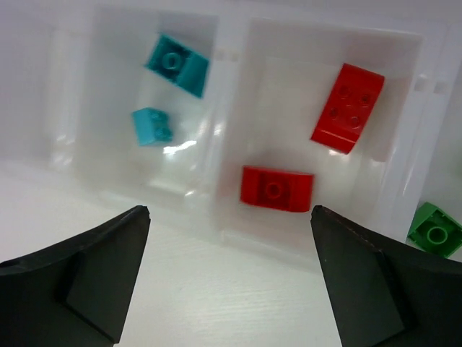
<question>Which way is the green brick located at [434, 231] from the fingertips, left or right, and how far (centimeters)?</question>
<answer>right 15 cm</answer>
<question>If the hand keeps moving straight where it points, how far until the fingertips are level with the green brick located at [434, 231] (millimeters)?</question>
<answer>20 mm</answer>
